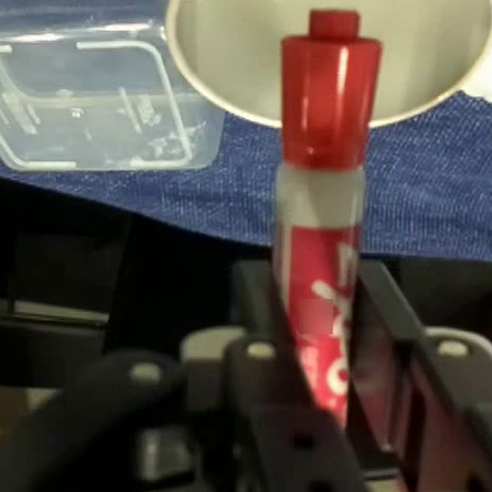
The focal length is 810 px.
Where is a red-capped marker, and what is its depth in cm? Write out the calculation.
Pixel: (327, 56)
Edge pixels: (276, 212), (361, 220)
Size in pixels = √((361 - 276)² + (220 - 212)²) = 85 px
True size ≈ 1.6 cm
Distance from the camera = focal length · true size / size in pixels = 810 · 1.6 / 85 = 15.2 cm
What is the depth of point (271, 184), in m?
0.534
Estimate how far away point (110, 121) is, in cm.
38.2
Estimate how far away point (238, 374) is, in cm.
12.1
